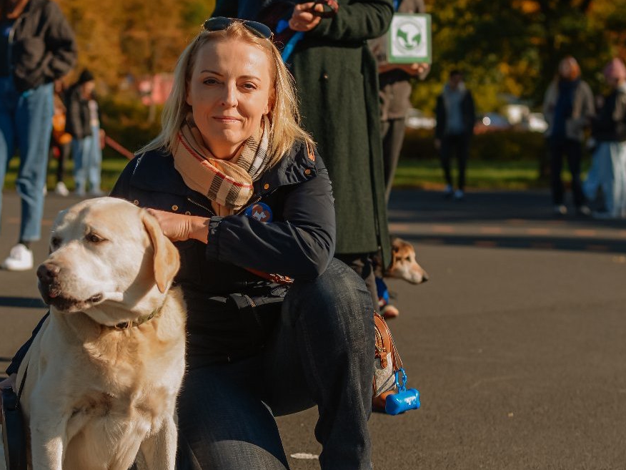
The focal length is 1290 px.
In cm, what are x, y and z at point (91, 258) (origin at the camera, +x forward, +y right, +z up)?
(326, -57, -6)

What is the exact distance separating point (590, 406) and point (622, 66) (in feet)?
45.1

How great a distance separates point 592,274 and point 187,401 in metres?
8.16

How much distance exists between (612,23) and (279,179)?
2626cm

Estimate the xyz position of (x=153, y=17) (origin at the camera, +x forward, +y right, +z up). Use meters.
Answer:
(67.64, -8.43, 11.51)

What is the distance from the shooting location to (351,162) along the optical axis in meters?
5.18

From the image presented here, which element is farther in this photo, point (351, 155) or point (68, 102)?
point (68, 102)

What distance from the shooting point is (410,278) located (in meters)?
8.64

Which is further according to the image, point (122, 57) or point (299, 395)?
point (122, 57)

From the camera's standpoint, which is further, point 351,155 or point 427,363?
point 427,363

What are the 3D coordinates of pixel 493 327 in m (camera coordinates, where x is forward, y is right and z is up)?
(8.37, 1.14, -0.58)

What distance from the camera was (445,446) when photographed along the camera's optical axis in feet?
16.9

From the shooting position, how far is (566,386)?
21.2 feet

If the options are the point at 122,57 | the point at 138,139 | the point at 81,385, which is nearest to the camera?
the point at 81,385

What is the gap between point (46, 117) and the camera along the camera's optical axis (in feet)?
33.4

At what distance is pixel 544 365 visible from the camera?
23.1 feet

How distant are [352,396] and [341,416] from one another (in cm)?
7

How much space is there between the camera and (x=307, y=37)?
5356 millimetres

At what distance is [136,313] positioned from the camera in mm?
3436

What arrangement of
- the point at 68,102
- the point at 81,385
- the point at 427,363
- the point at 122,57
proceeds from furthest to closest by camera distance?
the point at 122,57, the point at 68,102, the point at 427,363, the point at 81,385

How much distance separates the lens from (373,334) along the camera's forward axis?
3858 millimetres

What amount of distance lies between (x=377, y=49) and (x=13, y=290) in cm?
332

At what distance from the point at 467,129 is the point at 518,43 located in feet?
21.0
